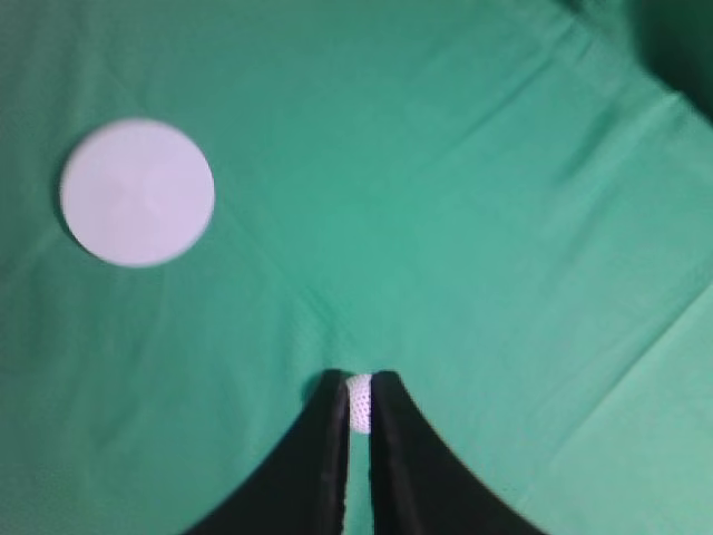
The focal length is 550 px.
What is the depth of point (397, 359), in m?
0.422
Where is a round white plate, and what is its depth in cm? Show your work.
Pixel: (137, 195)
Edges: (69, 227), (204, 159)
Apparent span = sqrt((204 - 69)**2 + (227 - 159)**2) = 151 px
Real span ~ 12.2 cm
Depth = focal length * real span / apparent span = 550 * 12.2 / 151 = 44.4 cm
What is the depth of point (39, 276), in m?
0.446
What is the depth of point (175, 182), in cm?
46.3
